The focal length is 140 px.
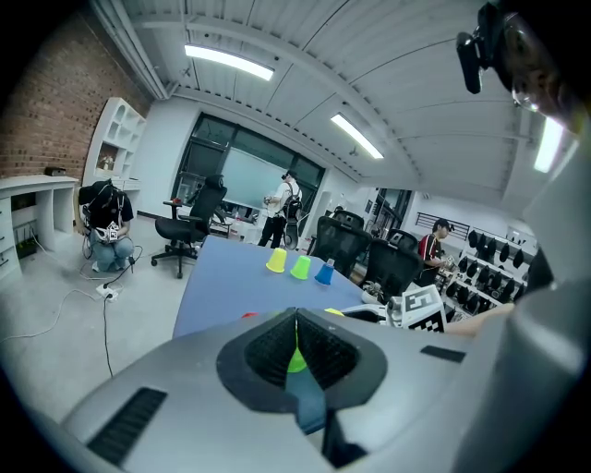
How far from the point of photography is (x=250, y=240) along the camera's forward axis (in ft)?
10.117

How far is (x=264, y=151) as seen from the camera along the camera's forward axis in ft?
10.403

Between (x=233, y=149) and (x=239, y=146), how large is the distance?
17.4 cm

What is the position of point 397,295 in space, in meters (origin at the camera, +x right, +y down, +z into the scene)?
(0.882, 0.481, 0.970)

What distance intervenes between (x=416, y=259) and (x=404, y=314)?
1.000 metres

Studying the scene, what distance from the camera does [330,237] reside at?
4.307 feet

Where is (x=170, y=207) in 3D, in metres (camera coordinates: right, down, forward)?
(-2.743, -0.696, 2.482)

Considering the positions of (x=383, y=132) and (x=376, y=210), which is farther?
(x=376, y=210)

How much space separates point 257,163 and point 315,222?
215.9 centimetres

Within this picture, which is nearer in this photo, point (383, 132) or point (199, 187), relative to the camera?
point (383, 132)

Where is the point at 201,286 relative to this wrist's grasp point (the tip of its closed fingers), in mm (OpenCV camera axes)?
(-228, 64, 182)

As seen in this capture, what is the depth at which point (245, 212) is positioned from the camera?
11.365 feet

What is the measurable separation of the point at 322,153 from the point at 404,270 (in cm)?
340.9

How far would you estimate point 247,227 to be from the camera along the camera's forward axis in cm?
300.2

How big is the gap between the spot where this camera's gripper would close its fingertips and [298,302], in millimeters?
305

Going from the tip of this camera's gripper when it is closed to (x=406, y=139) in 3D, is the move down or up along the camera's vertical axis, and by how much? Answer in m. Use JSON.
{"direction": "up", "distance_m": 1.725}

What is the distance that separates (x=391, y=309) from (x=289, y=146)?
398.3 centimetres

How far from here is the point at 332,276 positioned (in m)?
0.680

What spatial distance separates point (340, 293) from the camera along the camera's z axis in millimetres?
523

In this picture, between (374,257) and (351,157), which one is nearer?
(374,257)

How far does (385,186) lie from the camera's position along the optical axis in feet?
10.490

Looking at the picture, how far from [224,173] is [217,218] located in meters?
1.279

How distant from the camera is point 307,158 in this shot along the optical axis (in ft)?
11.817

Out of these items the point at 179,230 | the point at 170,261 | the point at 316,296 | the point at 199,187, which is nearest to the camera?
the point at 316,296

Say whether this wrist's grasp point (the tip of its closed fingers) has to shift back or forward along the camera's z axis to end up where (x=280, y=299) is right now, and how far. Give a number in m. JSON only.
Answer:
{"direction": "forward", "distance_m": 0.259}

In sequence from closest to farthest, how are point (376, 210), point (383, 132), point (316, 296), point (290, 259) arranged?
point (316, 296)
point (290, 259)
point (383, 132)
point (376, 210)

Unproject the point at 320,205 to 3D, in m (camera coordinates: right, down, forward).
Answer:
(0.750, -0.894, 3.682)
